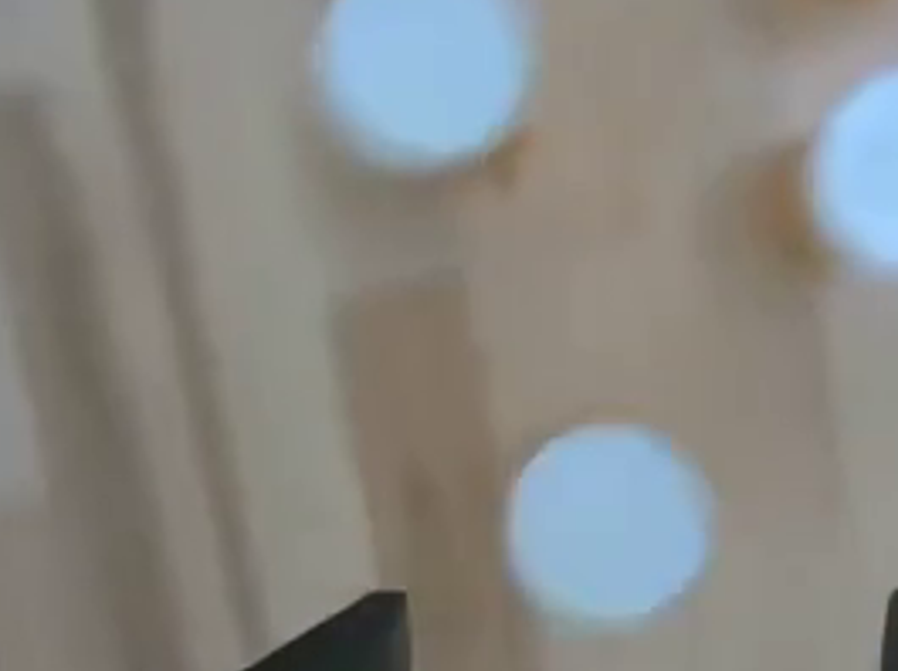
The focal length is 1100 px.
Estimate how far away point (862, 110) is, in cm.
23.4
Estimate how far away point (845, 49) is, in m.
0.295
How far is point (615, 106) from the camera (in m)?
0.298
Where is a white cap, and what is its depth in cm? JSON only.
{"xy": [425, 42], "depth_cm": 23.3}
